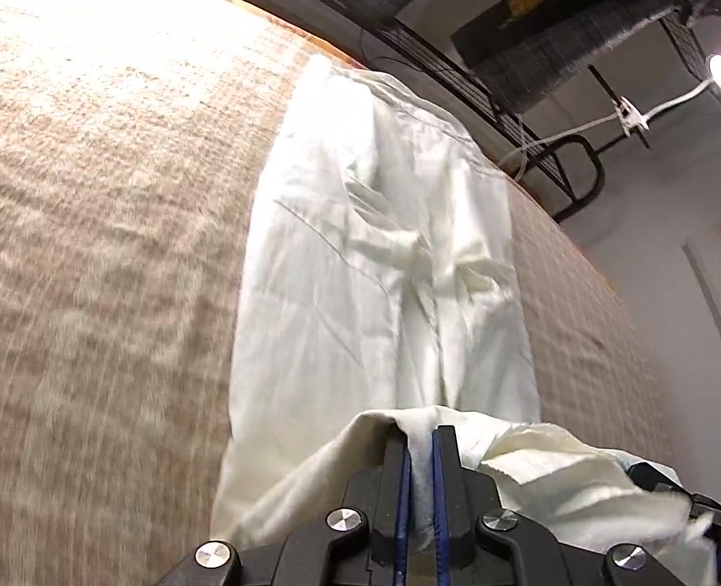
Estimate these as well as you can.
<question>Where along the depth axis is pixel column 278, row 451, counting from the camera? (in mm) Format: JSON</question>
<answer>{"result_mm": 175}</answer>
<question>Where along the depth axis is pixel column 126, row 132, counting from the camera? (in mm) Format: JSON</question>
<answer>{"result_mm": 222}</answer>
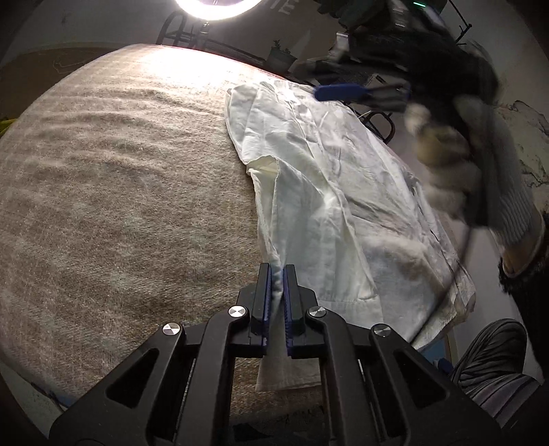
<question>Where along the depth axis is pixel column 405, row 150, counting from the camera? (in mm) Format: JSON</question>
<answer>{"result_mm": 1434}</answer>
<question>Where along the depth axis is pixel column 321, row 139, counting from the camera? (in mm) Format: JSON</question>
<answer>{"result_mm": 313}</answer>
